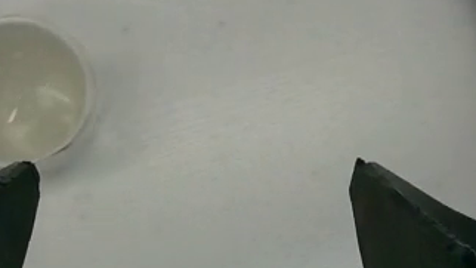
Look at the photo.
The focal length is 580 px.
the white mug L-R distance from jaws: left: 0.11 m
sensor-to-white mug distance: 0.34 m
